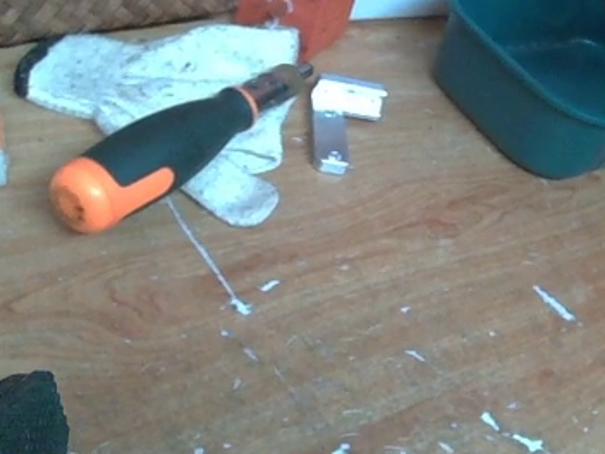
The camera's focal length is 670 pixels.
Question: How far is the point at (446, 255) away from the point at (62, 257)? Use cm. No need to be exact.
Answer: It comes to 19 centimetres.

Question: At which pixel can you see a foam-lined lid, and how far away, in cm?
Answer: I can't tell, because I don't see any foam-lined lid.

